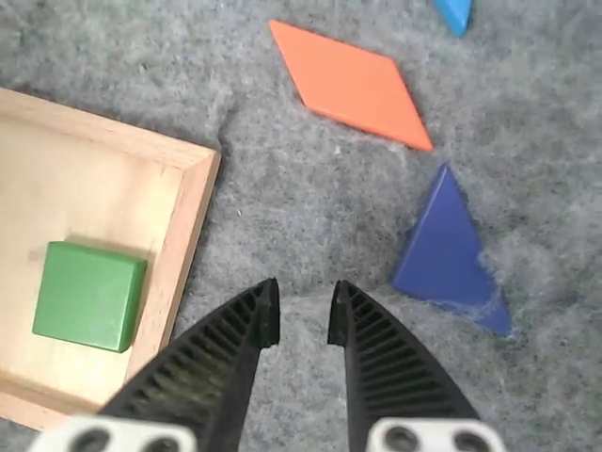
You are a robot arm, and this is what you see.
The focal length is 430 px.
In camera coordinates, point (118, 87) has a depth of 6.7 inches.
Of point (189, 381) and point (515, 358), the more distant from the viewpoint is point (515, 358).
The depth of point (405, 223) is 6.2 inches.
